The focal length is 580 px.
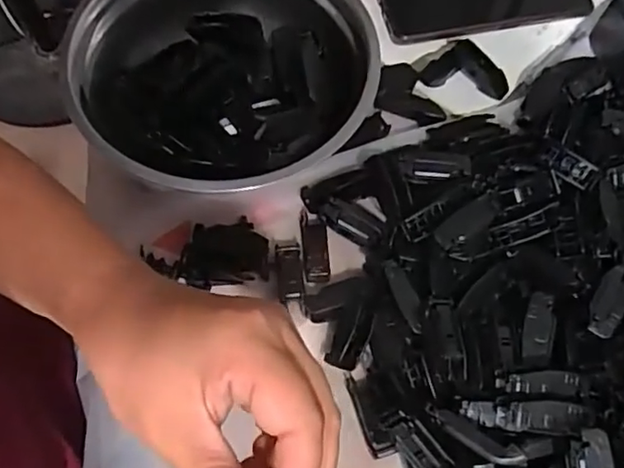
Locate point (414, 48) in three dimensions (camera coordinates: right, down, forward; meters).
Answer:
(0.081, -0.146, 0.462)

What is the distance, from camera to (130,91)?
1.328 ft

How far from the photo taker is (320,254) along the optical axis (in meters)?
0.378

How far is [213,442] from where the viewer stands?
20.5cm

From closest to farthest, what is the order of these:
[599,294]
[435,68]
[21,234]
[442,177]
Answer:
[21,234], [599,294], [442,177], [435,68]

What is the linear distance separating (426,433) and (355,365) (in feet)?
0.198

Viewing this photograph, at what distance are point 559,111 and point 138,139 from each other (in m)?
0.291

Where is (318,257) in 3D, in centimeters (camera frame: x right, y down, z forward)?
(0.4, 1.6, 37.8)

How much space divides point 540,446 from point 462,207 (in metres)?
0.141

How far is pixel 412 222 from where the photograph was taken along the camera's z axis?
14.04 inches

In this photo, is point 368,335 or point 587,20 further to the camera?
point 587,20

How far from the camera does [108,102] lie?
1.291 ft

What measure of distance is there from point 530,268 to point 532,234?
2.2 cm

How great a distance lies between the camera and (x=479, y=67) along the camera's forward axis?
1.436 ft

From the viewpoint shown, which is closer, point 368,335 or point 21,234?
point 21,234

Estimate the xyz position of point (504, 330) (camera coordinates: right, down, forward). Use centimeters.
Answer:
(11.4, 5.7, 34.2)

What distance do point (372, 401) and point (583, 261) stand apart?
0.151 meters

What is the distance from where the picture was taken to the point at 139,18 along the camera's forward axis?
42.1 centimetres

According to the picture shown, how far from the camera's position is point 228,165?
38.4cm

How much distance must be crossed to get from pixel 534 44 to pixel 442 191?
188 millimetres

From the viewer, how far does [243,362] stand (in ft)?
0.641

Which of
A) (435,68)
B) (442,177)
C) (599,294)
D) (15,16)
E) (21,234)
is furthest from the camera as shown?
(15,16)

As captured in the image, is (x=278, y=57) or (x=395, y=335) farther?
(x=278, y=57)
